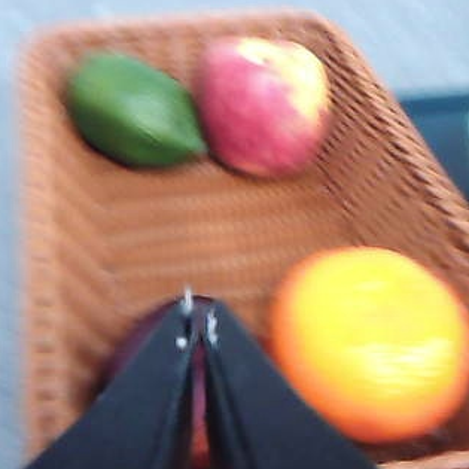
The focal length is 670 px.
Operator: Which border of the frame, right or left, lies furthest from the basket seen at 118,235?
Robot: right
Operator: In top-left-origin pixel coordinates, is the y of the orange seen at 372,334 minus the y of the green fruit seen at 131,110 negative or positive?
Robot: positive
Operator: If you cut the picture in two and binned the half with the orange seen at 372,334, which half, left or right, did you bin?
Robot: right
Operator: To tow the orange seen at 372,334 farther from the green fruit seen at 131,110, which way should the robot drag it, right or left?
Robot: right
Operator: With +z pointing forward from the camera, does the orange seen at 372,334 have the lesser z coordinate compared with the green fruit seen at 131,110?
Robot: yes
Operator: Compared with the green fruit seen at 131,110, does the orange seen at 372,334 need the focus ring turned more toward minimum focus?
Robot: yes
